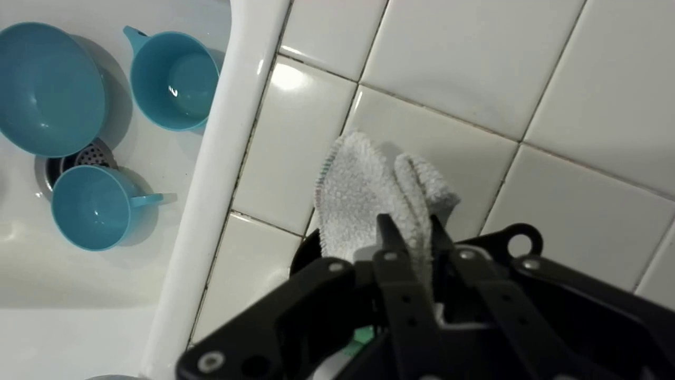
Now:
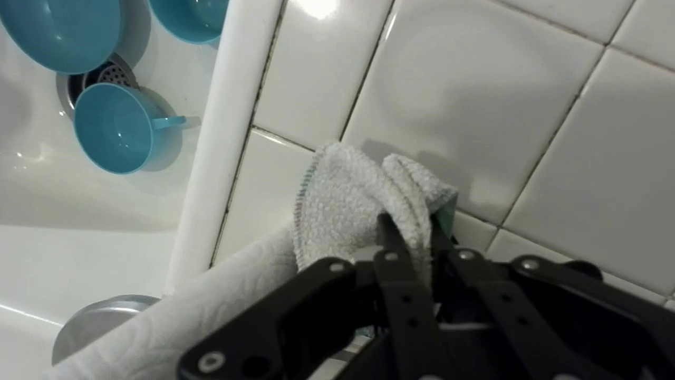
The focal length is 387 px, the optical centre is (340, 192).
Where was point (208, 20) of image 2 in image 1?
[188, 109]
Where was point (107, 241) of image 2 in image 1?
[76, 320]
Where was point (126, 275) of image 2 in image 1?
[95, 354]
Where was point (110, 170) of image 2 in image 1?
[84, 247]
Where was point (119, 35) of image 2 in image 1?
[102, 122]
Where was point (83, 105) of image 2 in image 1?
[61, 186]
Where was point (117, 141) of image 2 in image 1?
[93, 219]
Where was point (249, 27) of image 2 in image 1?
[229, 128]
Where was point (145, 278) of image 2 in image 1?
[115, 357]
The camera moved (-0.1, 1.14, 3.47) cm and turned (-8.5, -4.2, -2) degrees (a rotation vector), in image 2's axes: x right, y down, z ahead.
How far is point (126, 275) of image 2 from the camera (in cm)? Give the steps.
Same point in image 1: (95, 354)
Lens distortion: small
Corrected for the turn = (95, 354) rotated by (8.5, 4.2, 2) degrees = (139, 278)
Disparity in x = 139 − 126 = 13 px
Pixels from centre = 139 − 340 = -201 px
Depth = (focal length × move right − pixels from centre × move ahead) / disparity = (387 × (-0.1) − (-201) × 3.47) / 13 = (-38.7 − (-697.47)) / 13 = 658.77 / 13 = 50.7 cm
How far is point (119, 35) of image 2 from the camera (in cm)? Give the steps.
Same point in image 1: (102, 122)
Lens distortion: small
Corrected for the turn = (102, 122) rotated by (8.5, 4.2, 2) degrees = (135, 57)
Disparity in y = 57 − 35 = 22 px
Pixels from centre = 57 − 192 = -135 px
Depth = (focal length × move down − pixels from centre × move ahead) / disparity = (387 × 1.14 − (-135) × 3.47) / 22 = (441.18 − (-468.45)) / 22 = 909.63 / 22 = 41.3 cm
